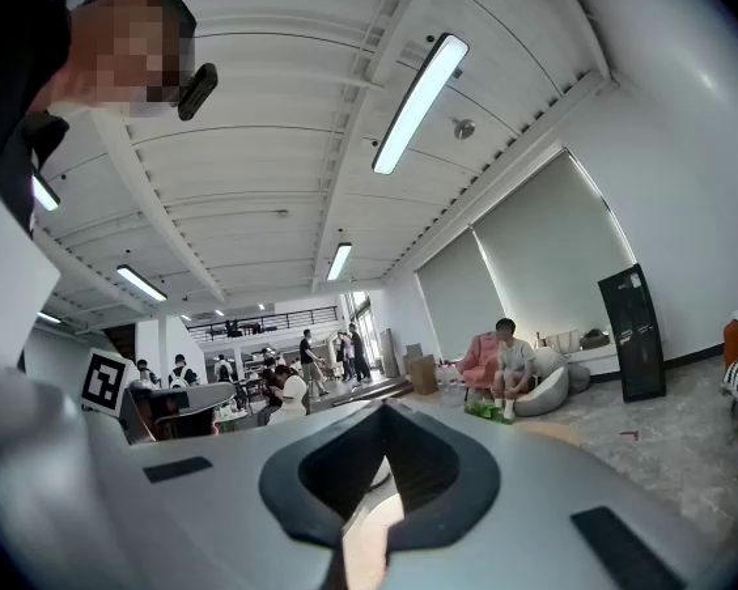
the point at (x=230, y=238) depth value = 8 ft
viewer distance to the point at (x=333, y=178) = 6 ft
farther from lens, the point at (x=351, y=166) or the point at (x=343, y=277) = The point at (x=343, y=277)
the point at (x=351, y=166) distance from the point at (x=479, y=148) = 5 ft
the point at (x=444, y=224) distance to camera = 10 ft
